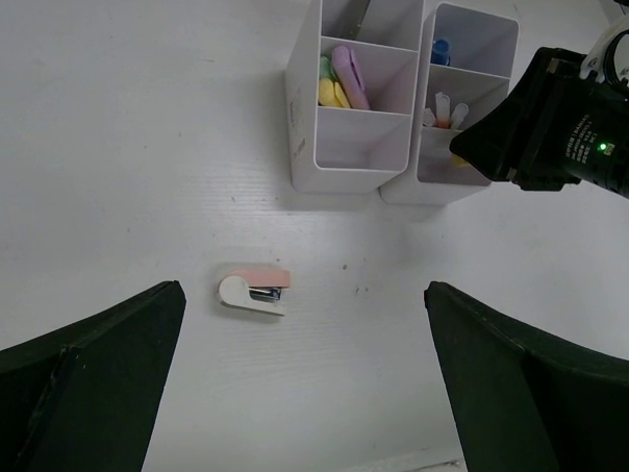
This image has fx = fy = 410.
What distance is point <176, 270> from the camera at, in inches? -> 14.4 in.
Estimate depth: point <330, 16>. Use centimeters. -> About 36.6 cm.
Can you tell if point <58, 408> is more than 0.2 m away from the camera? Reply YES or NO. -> NO
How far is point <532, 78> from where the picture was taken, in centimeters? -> It's about 29.3 cm away.
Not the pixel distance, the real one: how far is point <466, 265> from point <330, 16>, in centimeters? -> It comes to 29.9 cm.
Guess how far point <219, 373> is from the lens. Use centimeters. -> 36.0 cm or so.
